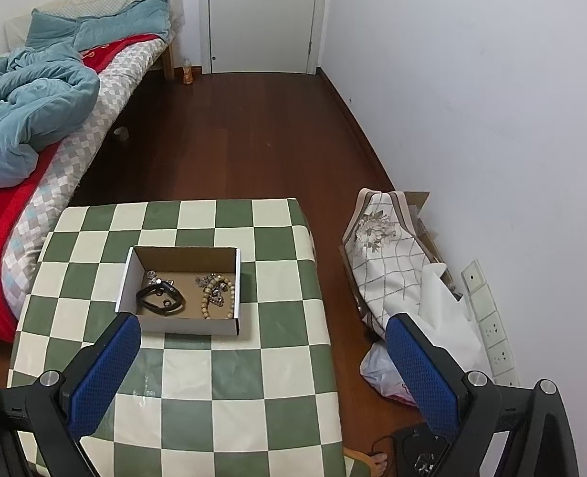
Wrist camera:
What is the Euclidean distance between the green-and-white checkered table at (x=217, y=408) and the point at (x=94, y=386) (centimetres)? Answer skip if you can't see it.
36.1
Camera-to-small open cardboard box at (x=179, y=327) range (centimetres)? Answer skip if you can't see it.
39.7
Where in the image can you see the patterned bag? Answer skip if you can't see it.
(x=389, y=260)
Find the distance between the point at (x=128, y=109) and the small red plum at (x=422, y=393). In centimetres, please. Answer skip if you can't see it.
skip
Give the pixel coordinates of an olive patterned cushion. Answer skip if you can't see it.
skip
